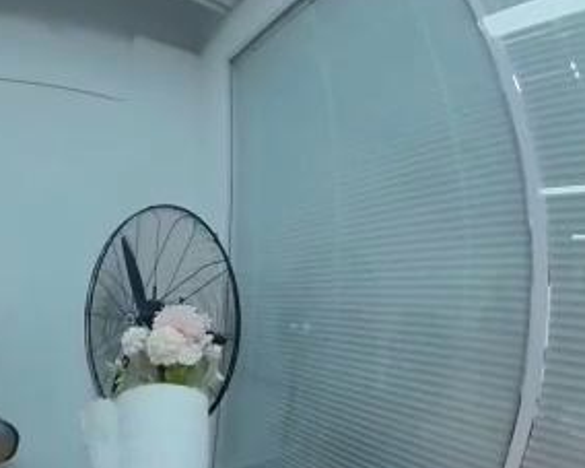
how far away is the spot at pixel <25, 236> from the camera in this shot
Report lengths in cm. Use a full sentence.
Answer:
From where the picture was taken, the spot at pixel <25, 236> is about 102 cm away.
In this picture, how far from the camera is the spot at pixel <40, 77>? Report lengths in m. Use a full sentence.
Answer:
Relative to the camera, the spot at pixel <40, 77> sits at a depth of 1.23 m.
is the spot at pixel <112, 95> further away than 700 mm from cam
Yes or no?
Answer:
yes
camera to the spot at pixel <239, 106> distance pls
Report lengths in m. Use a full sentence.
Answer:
The spot at pixel <239, 106> appears at a camera distance of 1.63 m.
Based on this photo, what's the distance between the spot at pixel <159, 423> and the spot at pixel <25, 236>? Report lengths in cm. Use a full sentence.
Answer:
Measured in 3D, the distance from the spot at pixel <159, 423> to the spot at pixel <25, 236> is 142 cm.
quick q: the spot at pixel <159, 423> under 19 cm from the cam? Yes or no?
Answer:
yes
